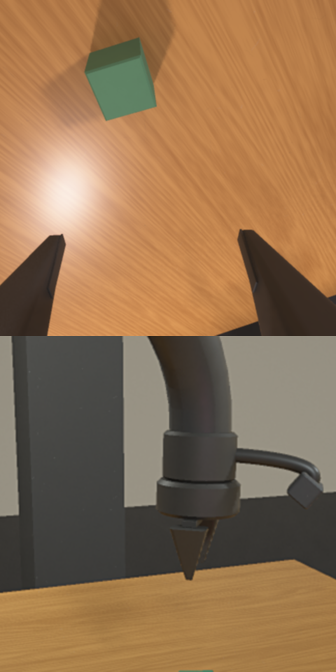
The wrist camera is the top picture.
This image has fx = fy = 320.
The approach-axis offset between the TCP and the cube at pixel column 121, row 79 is 11.4 centimeters.
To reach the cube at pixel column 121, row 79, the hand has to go left.
